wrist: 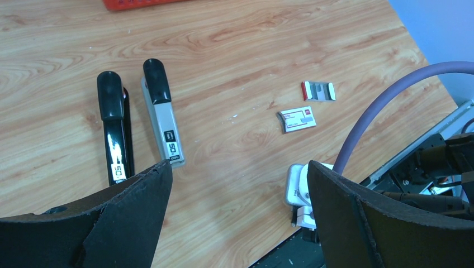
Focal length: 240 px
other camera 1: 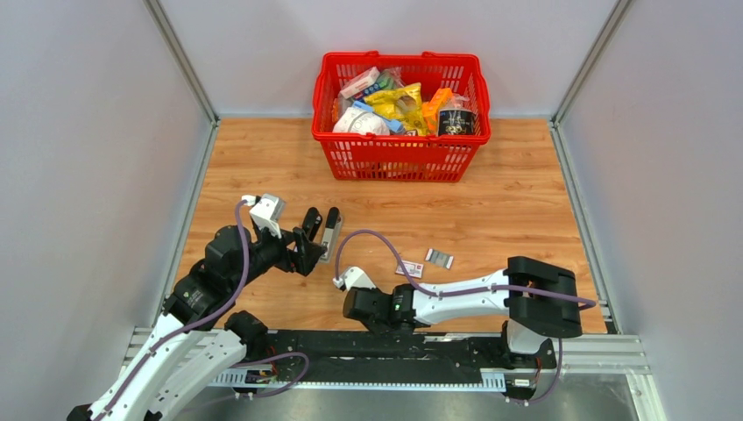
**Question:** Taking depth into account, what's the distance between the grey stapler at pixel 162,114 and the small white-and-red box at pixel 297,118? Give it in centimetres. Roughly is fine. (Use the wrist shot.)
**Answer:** 23cm

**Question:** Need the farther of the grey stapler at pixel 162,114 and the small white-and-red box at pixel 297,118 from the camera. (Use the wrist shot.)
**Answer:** the small white-and-red box

